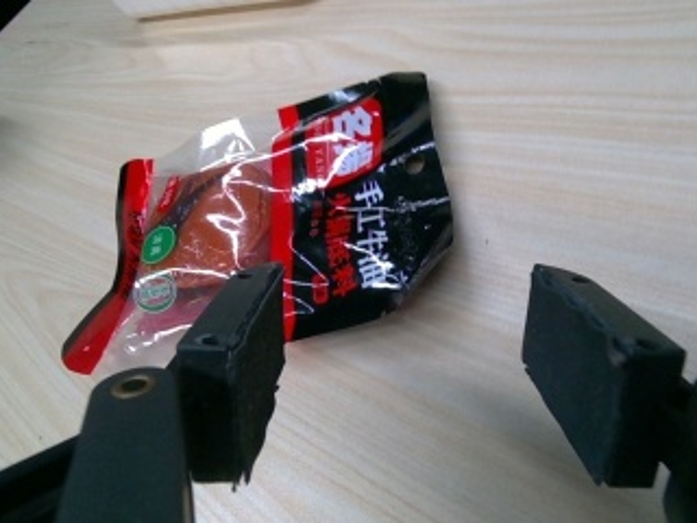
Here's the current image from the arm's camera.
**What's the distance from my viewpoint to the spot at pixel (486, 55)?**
Approx. 20.0 cm.

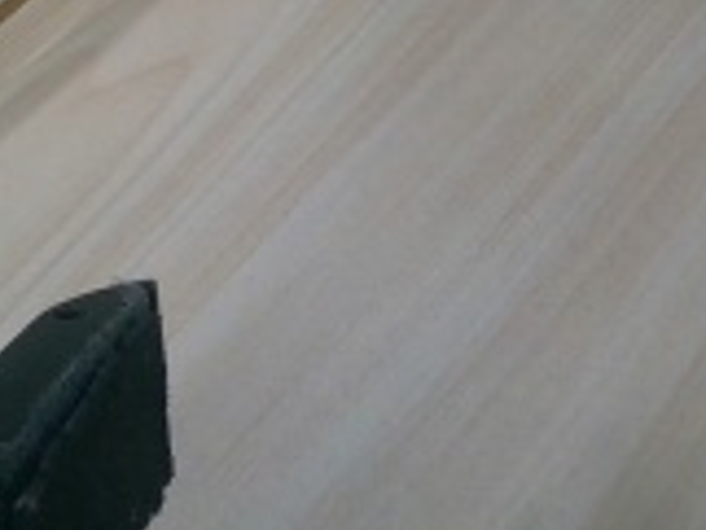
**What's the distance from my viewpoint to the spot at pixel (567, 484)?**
Approx. 15.8 cm.

